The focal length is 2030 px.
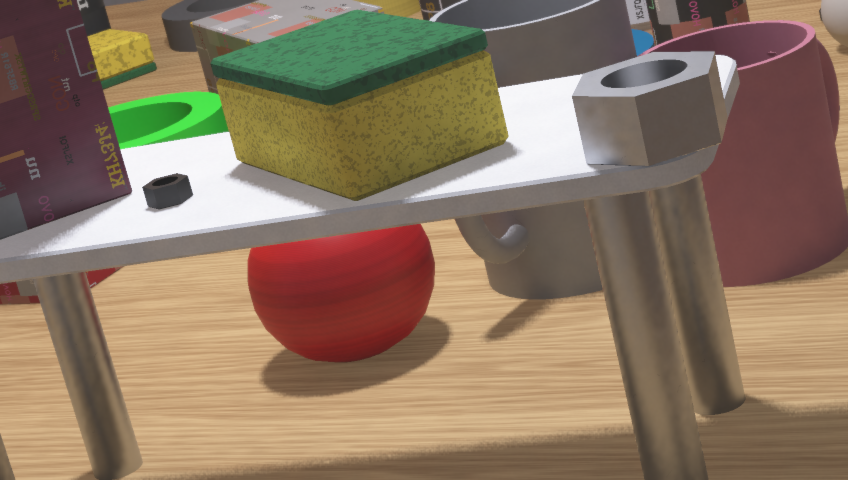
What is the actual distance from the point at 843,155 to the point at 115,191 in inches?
14.93

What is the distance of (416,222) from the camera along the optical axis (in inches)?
22.91

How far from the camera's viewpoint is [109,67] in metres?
1.406

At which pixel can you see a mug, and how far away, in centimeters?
[774, 153], 76.4 centimeters

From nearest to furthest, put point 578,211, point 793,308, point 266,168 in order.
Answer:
point 266,168
point 793,308
point 578,211

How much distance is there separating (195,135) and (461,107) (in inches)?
17.84

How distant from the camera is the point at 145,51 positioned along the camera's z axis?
141.9cm

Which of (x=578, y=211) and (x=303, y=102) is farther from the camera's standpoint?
(x=578, y=211)

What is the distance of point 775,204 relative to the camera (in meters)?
0.770

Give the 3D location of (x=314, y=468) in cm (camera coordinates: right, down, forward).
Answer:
(-3.9, 8.0, 71.4)

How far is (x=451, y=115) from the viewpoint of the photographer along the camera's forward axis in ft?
1.962

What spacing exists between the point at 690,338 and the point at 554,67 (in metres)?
0.155

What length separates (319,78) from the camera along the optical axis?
58.9cm

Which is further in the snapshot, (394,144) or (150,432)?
(150,432)

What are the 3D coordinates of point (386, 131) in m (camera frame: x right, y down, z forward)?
(-0.011, -0.031, 0.588)

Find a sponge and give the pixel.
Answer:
(361, 101)

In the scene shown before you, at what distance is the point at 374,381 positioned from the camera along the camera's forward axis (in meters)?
0.778

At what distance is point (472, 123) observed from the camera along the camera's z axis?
60.2 centimetres

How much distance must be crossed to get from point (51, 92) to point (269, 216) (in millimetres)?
92
